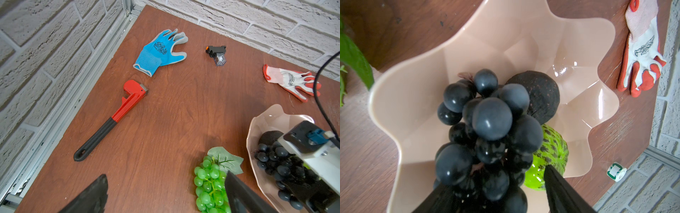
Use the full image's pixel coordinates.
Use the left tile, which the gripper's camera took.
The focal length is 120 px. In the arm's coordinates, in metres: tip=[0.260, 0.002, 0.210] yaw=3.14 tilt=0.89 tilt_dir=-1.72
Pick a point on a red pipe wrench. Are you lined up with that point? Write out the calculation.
Red pipe wrench: at (127, 104)
Going straight down, the gripper lands at: (153, 168)
Offset right in the image ≈ -0.074 m
Offset up in the image ≈ 0.142 m
Image right, in the arm's axes = (cos(yaw), sin(yaw)) = (cos(3.14), sin(3.14)) = (-1.000, 0.002)
Image up, in the arm's axes = (-sin(yaw), cos(yaw)) = (-0.002, -1.000)
Move = offset right × image right + offset up × image up = -0.074 × (-1.000, 0.002) + 0.142 × (-0.002, -1.000) = (0.074, -0.142) m
New position = tip + move = (0.260, 0.002) + (0.074, -0.142) = (0.334, -0.140) m
Length of the move = √(0.074² + (-0.142)²) = 0.160 m
Lined up (within 0.02 m)? 0.160 ≥ 0.02, so no
